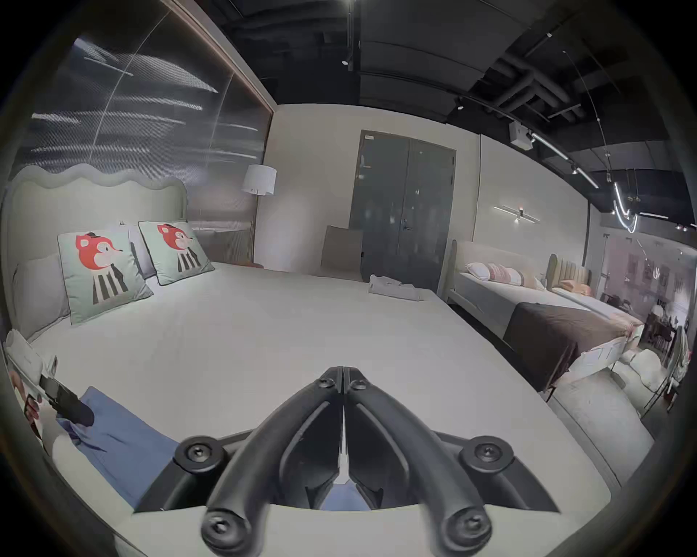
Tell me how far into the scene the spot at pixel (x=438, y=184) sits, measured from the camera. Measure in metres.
2.62 m
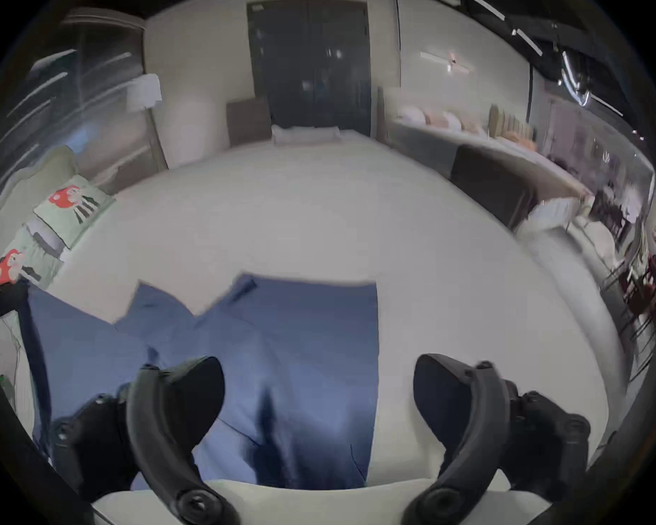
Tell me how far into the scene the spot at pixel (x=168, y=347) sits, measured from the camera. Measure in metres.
0.16 m
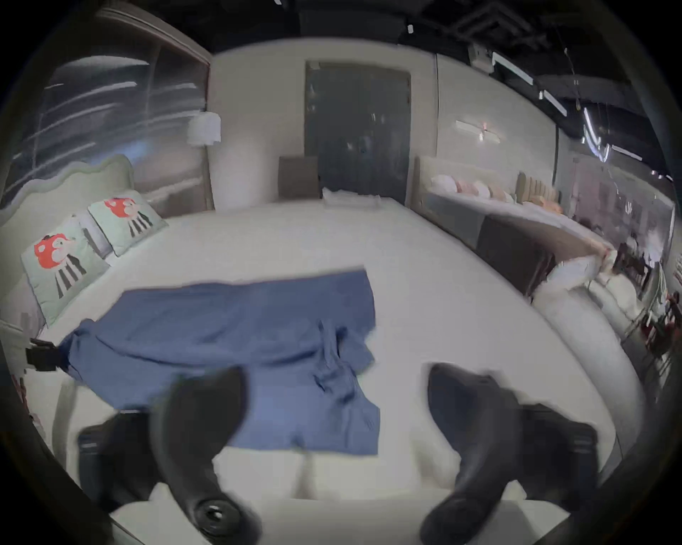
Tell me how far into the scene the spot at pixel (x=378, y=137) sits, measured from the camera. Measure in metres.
2.31 m
